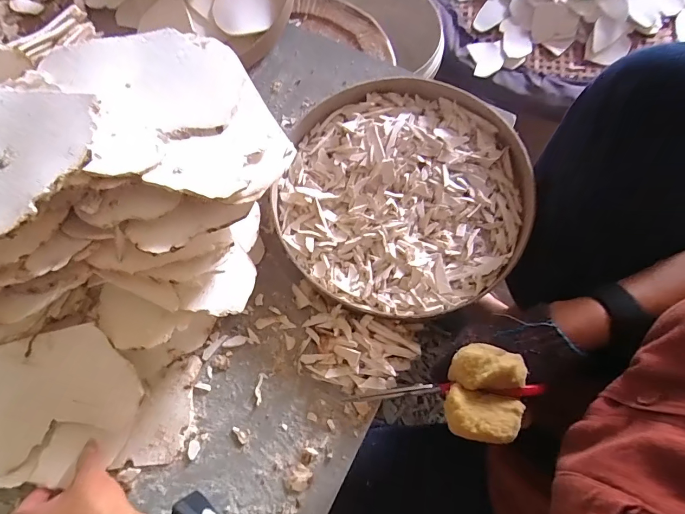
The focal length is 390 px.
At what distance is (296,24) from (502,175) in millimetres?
388

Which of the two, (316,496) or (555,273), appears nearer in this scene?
(316,496)

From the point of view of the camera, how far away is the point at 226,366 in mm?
446

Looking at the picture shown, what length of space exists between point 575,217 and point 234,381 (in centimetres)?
43.2

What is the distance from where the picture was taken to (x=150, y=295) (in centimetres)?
37.0

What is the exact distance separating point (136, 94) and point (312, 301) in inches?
10.71

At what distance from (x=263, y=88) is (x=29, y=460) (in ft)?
1.679

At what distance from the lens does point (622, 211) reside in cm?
42.2

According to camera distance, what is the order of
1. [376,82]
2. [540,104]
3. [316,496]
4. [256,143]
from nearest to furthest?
[256,143], [316,496], [376,82], [540,104]

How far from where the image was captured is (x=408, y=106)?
50.5cm

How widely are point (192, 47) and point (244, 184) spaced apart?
154 mm

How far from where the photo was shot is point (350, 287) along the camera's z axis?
44.4 centimetres

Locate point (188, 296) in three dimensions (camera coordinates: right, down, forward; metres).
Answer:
(-0.152, 0.039, 0.382)

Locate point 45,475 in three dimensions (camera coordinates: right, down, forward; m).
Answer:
(-0.298, 0.219, 0.388)

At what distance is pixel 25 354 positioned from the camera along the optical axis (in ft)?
1.224

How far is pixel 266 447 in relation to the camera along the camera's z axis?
0.419 m

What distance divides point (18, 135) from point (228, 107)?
0.538 ft

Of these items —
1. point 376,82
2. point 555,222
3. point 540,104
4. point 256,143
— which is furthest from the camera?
point 540,104

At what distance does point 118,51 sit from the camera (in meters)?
0.356

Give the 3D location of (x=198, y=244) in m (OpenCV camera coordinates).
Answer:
(-0.138, -0.012, 0.372)

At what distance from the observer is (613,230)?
43.9cm

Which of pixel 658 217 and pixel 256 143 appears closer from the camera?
pixel 256 143
